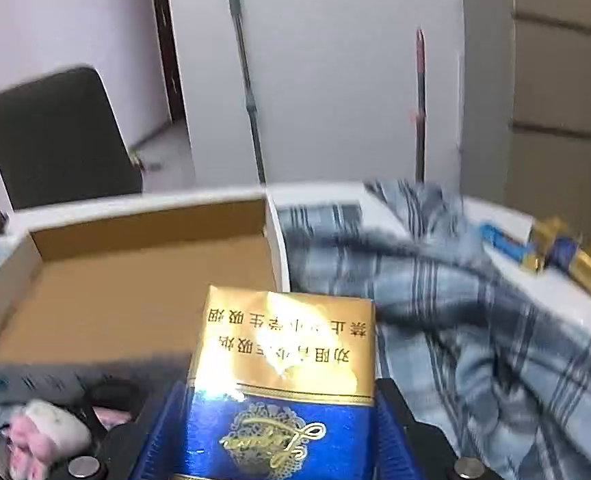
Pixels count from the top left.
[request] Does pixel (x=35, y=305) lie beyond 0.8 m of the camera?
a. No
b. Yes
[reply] a
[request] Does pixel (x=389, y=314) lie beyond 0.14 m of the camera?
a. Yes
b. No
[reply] a
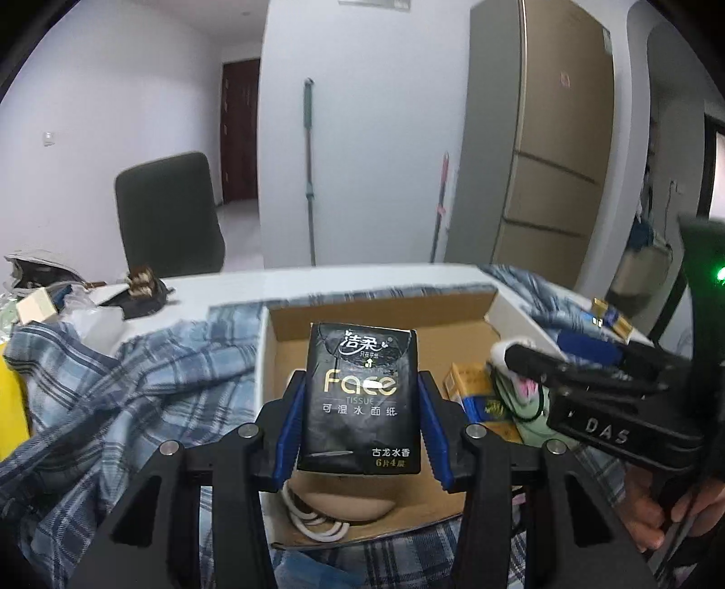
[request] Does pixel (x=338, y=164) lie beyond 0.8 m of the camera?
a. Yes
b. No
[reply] a
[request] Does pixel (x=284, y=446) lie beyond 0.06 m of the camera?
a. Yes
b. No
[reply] a
